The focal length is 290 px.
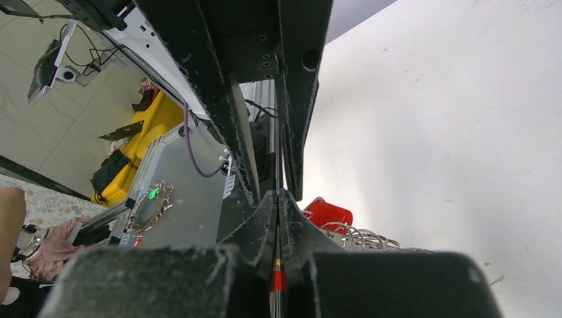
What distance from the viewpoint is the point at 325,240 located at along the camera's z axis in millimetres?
82

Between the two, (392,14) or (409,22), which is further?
(392,14)

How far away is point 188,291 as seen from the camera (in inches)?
1.18

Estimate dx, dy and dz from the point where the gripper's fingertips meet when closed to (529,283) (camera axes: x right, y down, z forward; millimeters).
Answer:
(223, 91, 103)

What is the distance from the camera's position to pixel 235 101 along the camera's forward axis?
0.440 ft

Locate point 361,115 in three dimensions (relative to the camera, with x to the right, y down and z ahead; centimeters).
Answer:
(14.1, -8.1, 50.2)

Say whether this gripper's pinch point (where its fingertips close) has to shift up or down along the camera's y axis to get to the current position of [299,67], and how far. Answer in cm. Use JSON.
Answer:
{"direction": "up", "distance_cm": 5.7}

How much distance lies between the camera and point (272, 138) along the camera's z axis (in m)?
0.614

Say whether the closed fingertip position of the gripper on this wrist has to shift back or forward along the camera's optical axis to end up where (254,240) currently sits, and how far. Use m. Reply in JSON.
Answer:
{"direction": "back", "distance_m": 0.068}

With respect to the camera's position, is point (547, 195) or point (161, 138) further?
point (161, 138)

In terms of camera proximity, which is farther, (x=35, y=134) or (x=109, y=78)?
(x=109, y=78)

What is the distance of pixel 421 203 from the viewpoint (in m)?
0.352

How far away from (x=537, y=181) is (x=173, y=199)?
0.692 meters

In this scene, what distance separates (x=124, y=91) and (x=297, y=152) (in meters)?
3.587

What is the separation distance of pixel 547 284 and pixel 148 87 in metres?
3.619

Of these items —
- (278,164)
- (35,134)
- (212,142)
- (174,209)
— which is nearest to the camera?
(278,164)

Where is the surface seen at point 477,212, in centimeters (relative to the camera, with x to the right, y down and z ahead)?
(21.4, 5.6, 30.9)

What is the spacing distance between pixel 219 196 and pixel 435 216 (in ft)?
1.372

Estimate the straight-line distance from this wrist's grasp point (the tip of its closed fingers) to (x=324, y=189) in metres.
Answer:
0.315

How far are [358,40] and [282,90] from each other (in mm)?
596

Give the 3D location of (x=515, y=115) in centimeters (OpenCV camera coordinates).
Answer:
(28.5, -5.6, 34.4)

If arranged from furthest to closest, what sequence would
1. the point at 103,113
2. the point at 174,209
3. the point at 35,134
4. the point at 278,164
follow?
the point at 103,113, the point at 35,134, the point at 174,209, the point at 278,164

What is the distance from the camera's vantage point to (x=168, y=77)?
0.484 metres

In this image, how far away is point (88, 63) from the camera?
2.607 ft

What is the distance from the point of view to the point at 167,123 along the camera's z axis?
112.71 inches

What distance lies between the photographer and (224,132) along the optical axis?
13.7 cm

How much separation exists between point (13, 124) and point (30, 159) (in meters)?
0.290
